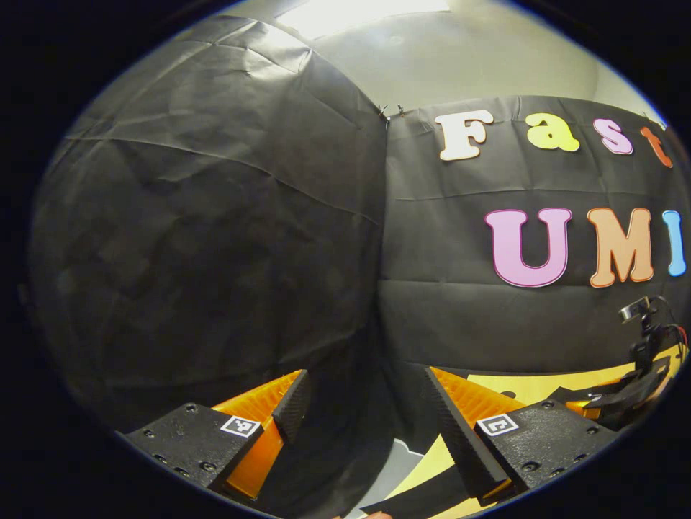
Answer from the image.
the spot at (466, 215) z-depth - 73.9 centimetres
the spot at (374, 267) observed depth - 82.8 centimetres
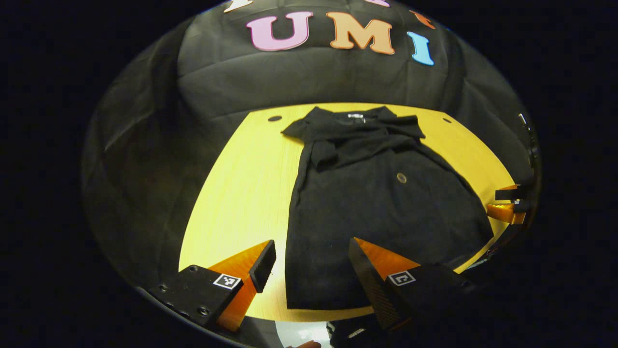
the spot at (337, 277) z-depth - 14.2 centimetres
the spot at (426, 110) observed depth - 54.1 centimetres
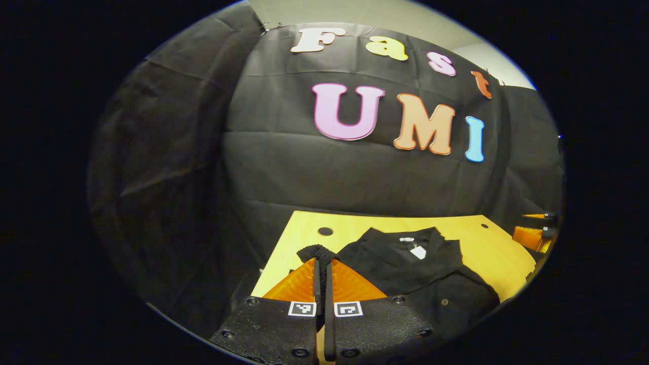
the spot at (253, 240) z-depth - 83.2 centimetres
the spot at (320, 66) observed depth - 56.5 centimetres
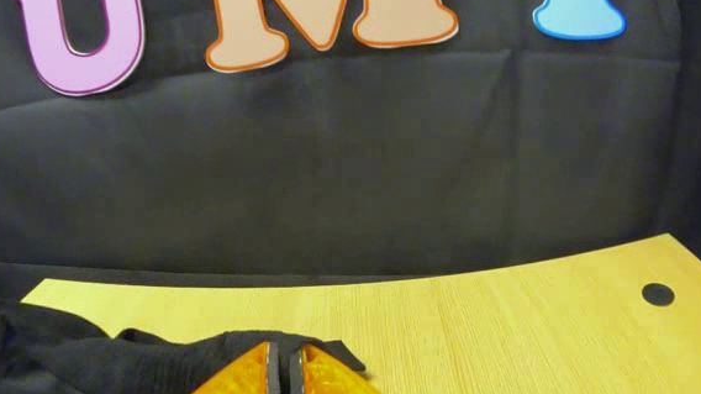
the spot at (15, 282) z-depth - 66.8 centimetres
the spot at (538, 269) observed depth - 54.3 centimetres
